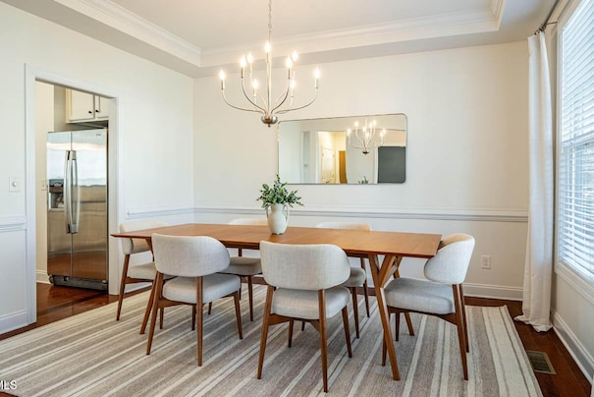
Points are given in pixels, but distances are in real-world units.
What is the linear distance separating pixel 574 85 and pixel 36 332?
421cm

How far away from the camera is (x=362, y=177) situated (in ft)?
14.0

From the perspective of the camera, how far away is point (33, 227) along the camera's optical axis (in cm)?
325

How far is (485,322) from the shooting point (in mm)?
3148

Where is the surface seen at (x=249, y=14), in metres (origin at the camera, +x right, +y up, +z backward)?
(-0.42, 1.64, -3.53)

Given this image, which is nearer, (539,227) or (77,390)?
(77,390)

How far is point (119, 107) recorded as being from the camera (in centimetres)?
399

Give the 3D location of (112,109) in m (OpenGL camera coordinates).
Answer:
(-1.86, 0.90, -4.01)

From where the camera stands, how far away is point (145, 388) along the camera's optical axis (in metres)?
2.16

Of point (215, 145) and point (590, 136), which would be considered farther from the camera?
point (215, 145)

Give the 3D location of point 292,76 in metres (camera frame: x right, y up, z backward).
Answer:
(-0.05, 1.14, -3.70)

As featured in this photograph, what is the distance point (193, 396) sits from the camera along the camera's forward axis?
6.81 feet

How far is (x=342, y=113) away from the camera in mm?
4347

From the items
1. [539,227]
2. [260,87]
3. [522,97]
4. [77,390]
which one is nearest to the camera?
[77,390]

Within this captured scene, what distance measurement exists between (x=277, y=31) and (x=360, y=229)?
2151mm

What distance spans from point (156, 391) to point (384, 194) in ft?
9.49

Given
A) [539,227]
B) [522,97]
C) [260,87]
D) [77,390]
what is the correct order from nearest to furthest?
[77,390] < [539,227] < [522,97] < [260,87]

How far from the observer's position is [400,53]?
13.4 ft

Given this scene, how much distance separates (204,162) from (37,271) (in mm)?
2298

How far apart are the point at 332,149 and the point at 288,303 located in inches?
96.7

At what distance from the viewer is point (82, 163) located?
13.8ft

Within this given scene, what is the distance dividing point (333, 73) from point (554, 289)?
2926 millimetres

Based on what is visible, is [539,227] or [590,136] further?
[539,227]
